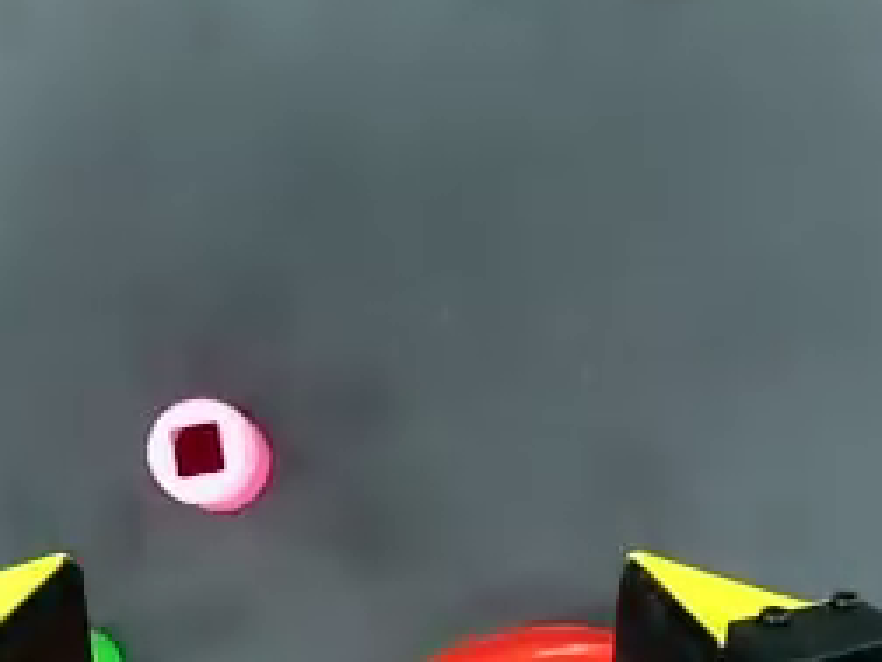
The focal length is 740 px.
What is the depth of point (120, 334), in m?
0.295
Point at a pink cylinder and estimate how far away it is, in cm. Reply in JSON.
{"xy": [204, 446], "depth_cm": 24.5}
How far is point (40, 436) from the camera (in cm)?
28.1
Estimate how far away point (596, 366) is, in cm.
30.2
